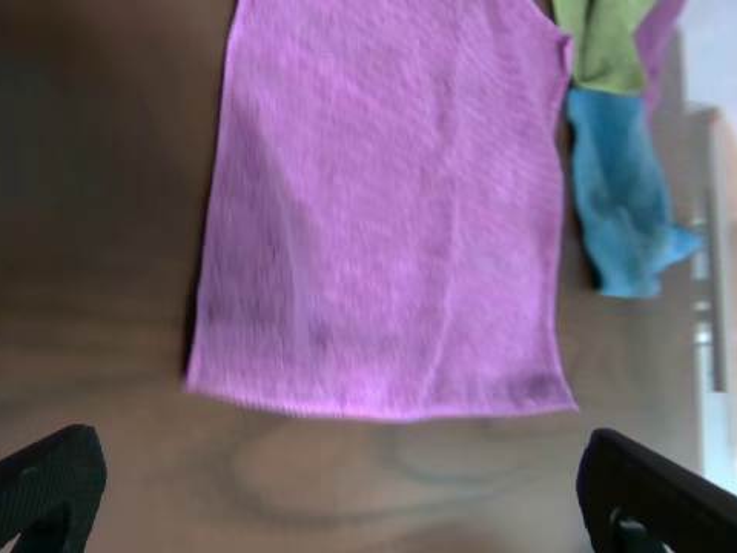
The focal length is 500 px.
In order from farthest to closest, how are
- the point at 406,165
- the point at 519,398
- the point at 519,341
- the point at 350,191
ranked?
the point at 519,341 > the point at 519,398 > the point at 406,165 > the point at 350,191

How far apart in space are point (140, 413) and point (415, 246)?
159 mm

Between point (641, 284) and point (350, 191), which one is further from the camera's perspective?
point (641, 284)

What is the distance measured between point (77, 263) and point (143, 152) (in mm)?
42

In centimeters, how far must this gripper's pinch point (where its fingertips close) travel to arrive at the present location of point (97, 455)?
4.5

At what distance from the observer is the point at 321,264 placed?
0.215 meters

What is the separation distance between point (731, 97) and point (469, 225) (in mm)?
1188

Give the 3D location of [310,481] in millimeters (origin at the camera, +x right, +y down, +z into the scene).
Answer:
(-24, 86, 207)

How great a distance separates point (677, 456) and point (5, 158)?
83.6cm

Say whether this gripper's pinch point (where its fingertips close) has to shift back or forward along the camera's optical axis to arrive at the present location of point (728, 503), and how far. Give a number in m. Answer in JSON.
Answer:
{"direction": "back", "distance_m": 0.027}

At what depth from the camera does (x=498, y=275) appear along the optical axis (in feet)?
1.077

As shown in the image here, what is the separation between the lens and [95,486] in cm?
9.1

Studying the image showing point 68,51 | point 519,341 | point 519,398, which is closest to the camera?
point 68,51

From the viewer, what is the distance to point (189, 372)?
0.542ft

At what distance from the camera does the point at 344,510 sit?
0.727 feet

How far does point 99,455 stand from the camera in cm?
9.3

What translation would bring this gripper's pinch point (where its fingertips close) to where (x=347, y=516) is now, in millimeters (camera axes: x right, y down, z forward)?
(-2, 74, 128)

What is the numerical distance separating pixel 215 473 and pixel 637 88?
1.577 feet

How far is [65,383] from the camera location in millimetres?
138

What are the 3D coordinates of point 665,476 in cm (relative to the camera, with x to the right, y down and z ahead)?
(4.3, 2.9, 7.5)

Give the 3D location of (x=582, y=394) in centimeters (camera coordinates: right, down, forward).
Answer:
(18.7, 10.3, 44.9)

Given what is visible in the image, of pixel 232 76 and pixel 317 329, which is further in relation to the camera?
pixel 317 329

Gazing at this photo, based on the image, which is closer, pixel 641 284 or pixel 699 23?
pixel 641 284

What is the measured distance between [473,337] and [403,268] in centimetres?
7.6

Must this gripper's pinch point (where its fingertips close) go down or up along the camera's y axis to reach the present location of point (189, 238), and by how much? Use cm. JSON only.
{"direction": "up", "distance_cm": 4.7}

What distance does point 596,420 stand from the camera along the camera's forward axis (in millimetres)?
473

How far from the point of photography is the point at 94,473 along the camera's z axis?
90 mm
